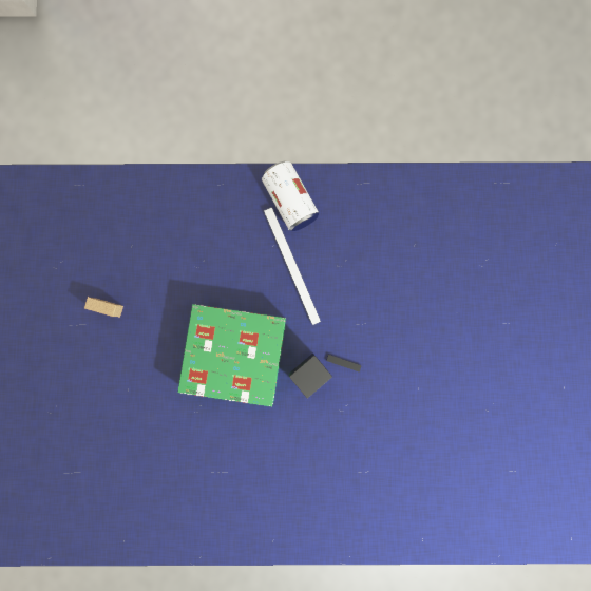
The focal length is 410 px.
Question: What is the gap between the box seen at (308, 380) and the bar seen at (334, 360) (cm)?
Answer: 1.0 cm

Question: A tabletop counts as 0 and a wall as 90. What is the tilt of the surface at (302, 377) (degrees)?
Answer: 0°

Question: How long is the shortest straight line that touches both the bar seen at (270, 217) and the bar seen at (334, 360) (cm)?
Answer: 6.6 cm

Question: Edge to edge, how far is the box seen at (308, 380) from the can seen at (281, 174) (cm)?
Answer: 24.2 cm

